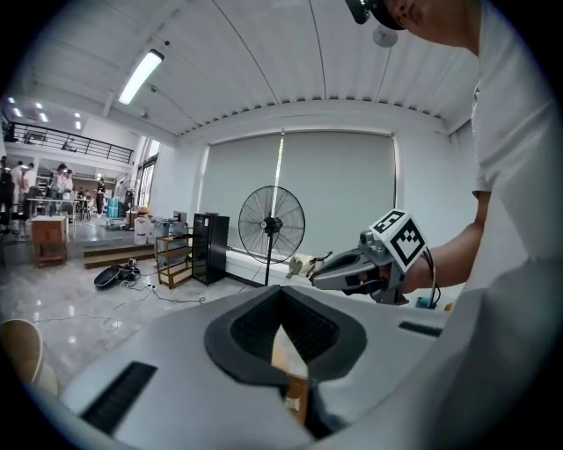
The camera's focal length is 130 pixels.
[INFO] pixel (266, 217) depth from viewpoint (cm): 135
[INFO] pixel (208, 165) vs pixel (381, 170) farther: pixel (208, 165)
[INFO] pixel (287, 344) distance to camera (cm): 96
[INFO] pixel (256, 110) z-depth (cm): 188
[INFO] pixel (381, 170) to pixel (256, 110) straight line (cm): 223
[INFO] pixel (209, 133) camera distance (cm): 229
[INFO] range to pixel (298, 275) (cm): 173
